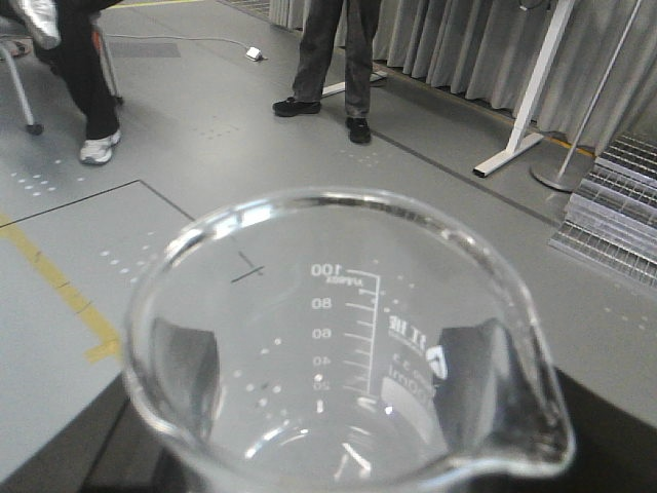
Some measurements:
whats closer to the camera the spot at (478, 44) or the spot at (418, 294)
It's the spot at (418, 294).

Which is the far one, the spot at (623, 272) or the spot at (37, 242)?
The spot at (623, 272) is further away.

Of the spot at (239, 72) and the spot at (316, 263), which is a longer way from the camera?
It would be the spot at (239, 72).

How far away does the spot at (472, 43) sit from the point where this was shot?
Close to 2.92 m.

